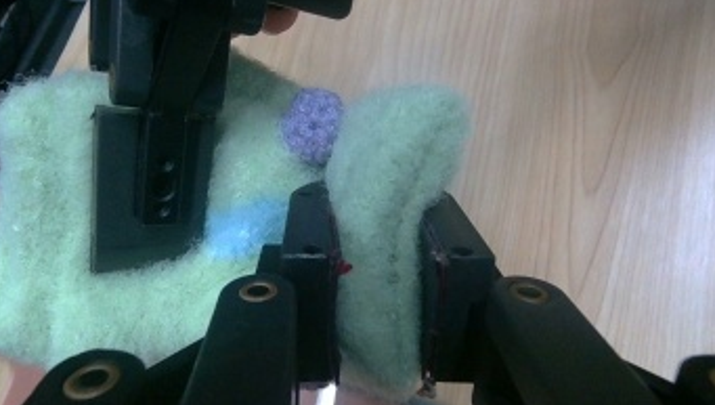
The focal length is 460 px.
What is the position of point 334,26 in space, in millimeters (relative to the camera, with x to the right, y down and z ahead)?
(-16, -122, 315)

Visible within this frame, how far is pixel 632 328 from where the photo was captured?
197 mm

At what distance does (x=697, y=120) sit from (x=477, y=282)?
7.92 inches

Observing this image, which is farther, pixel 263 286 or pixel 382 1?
pixel 382 1

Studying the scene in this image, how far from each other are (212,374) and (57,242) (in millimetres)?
93

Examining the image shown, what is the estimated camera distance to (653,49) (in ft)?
0.774

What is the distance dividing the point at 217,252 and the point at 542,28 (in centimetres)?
23.1

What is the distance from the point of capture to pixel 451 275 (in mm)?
76

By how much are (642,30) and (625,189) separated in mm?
88

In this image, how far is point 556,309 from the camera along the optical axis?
70 mm

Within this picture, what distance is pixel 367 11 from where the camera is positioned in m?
0.309

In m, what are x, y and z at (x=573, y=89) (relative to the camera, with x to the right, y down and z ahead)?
(0.111, -0.058, 0.242)

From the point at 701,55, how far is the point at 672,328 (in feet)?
0.429

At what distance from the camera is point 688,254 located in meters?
0.200

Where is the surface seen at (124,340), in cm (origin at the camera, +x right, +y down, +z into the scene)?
(-5.5, 3.3, 10.3)

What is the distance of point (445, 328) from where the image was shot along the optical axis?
0.079 m

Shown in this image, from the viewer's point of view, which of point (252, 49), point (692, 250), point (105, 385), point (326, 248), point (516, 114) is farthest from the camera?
point (252, 49)

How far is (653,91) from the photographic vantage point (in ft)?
0.749

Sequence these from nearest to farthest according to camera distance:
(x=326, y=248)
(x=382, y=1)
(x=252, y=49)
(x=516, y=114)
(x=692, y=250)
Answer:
(x=326, y=248), (x=692, y=250), (x=516, y=114), (x=382, y=1), (x=252, y=49)

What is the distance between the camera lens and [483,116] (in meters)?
0.254

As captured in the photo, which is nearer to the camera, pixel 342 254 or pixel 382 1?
pixel 342 254

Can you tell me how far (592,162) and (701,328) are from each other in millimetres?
82

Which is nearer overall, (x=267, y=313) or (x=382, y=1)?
(x=267, y=313)
